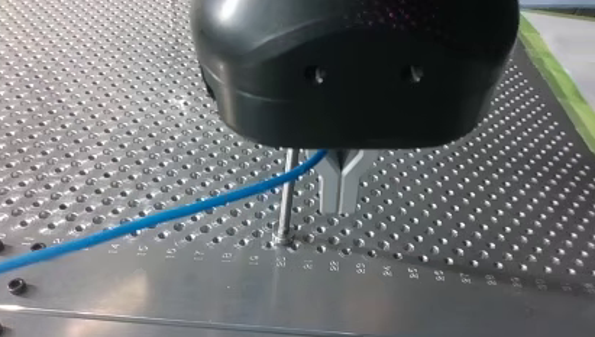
Of pixel (x=566, y=116) and the post at (x=287, y=206), the one sitting further away is pixel (x=566, y=116).
The direct distance between pixel (x=400, y=223) and the post at (x=287, y=206) works out to 4.2 in.
Comparing how far pixel (x=99, y=158) and pixel (x=588, y=314) are from the camera, the nearer is pixel (x=588, y=314).
In this image, the depth of pixel (x=6, y=281) is roughly 11.3 in.
Pixel (x=73, y=317) is at a depth of 10.8 in.
Measured from the camera, pixel (x=116, y=318) is 10.9 in away.
The distance from the camera to pixel (x=400, y=223) is 14.4 in.
